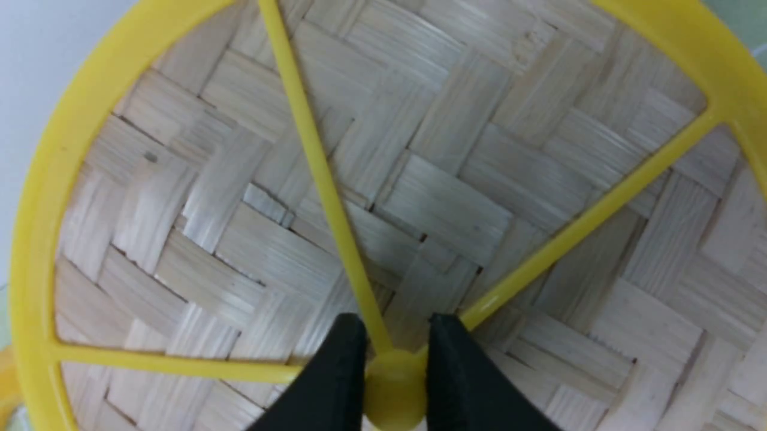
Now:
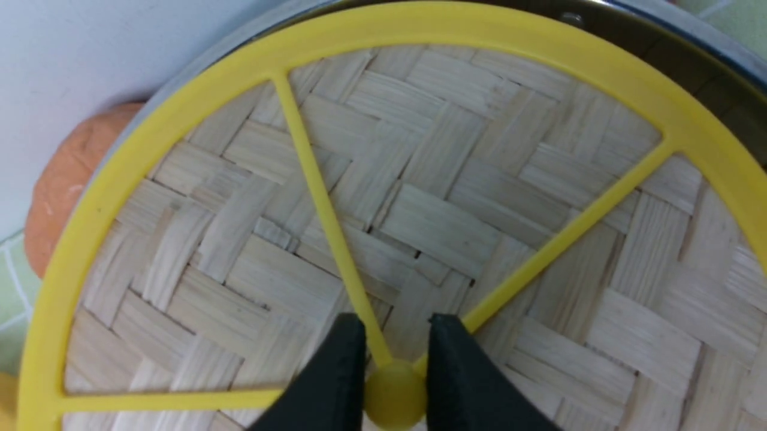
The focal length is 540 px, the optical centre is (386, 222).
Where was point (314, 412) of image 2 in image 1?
on the gripper
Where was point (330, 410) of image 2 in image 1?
on the gripper
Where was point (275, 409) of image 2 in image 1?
on the gripper
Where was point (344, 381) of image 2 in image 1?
on the gripper
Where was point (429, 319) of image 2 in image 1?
on the gripper
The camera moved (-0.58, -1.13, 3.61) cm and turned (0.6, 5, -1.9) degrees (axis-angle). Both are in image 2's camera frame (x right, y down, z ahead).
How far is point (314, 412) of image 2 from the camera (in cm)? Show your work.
Match in image 1: it moves with the camera, so can't triangulate
Depth by eye ≈ 7.8 cm
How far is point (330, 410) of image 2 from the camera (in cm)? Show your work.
Match in image 1: it moves with the camera, so can't triangulate
Depth by eye ≈ 7.9 cm
